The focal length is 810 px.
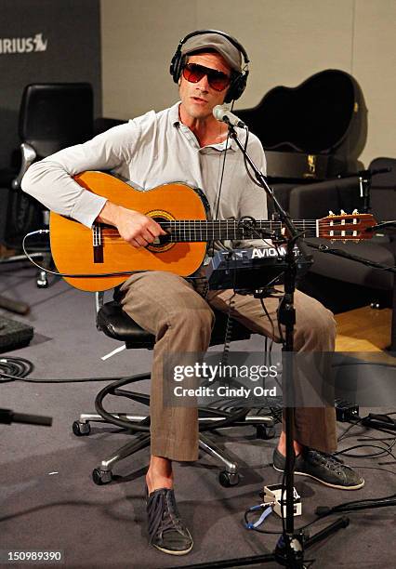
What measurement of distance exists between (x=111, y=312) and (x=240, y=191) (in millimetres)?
617

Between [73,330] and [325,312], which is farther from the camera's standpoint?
[73,330]

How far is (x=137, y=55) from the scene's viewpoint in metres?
6.47

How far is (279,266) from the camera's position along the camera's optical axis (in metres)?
2.27

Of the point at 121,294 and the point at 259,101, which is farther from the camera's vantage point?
the point at 259,101

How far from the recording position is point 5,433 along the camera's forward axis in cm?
300

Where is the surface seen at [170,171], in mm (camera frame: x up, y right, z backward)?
(382, -93, -2736)

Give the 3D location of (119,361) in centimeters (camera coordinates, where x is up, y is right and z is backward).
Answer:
(-36, -37, -383)

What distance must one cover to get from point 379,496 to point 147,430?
802 mm

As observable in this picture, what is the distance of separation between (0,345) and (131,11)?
3.51m

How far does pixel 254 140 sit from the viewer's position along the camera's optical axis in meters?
2.86

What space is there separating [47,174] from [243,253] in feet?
2.61

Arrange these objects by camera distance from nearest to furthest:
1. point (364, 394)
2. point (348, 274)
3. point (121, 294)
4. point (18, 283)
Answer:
point (121, 294) < point (364, 394) < point (348, 274) < point (18, 283)

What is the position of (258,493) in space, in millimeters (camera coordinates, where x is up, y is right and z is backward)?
(-667, 195, -2584)

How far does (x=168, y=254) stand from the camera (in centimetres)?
268

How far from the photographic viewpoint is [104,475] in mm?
2617

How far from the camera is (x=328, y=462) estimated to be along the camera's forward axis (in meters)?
2.66

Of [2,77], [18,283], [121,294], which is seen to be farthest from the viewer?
[2,77]

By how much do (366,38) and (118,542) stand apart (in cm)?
386

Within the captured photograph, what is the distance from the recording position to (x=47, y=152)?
5.57m

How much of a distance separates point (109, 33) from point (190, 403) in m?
4.97

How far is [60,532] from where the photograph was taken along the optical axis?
2.33 m

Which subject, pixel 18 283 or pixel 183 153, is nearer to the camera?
pixel 183 153
